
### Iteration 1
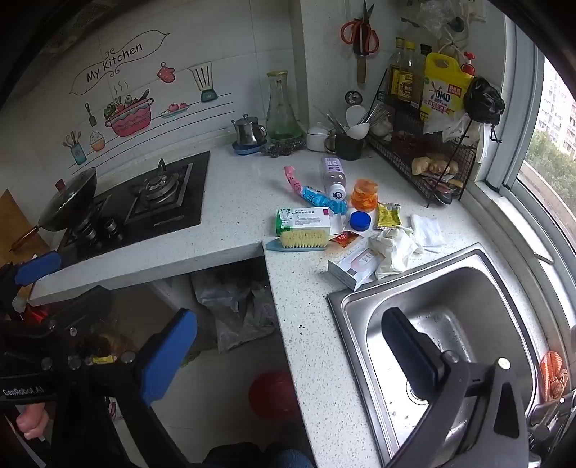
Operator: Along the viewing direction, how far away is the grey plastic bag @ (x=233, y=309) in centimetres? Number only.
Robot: 77.6

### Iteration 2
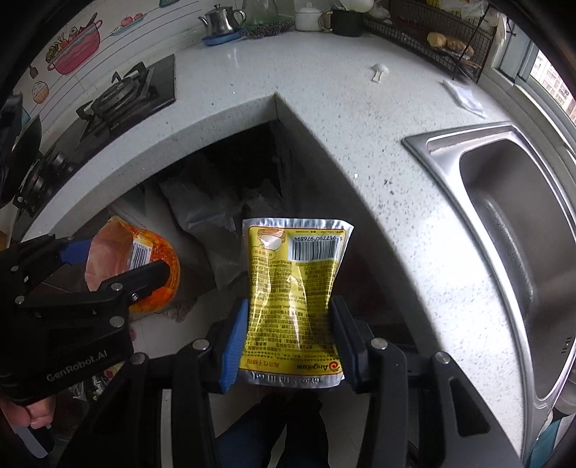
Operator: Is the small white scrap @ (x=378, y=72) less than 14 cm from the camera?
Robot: nope
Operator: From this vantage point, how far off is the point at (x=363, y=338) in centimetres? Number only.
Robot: 8.2
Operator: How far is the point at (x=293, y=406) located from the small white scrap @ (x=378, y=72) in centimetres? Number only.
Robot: 96.3
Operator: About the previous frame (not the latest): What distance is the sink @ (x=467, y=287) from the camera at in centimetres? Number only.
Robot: 37.2
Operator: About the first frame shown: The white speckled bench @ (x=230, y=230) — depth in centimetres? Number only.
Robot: 46.5
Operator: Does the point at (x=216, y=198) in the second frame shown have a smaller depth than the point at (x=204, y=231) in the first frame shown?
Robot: nope
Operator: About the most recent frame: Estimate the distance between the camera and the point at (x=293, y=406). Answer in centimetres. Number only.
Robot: 65.6
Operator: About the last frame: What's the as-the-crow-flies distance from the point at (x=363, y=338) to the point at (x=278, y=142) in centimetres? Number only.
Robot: 36.2
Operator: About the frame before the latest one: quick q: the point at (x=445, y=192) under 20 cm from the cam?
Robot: nope
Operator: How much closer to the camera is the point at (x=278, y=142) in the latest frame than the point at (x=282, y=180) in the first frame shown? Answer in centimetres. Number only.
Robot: 21.2
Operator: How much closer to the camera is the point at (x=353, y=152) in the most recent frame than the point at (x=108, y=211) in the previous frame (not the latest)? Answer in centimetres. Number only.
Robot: 40.4
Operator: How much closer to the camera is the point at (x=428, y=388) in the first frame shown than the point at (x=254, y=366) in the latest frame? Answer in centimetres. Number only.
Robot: 4.0
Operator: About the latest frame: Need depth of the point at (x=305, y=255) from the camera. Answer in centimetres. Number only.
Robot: 12.1
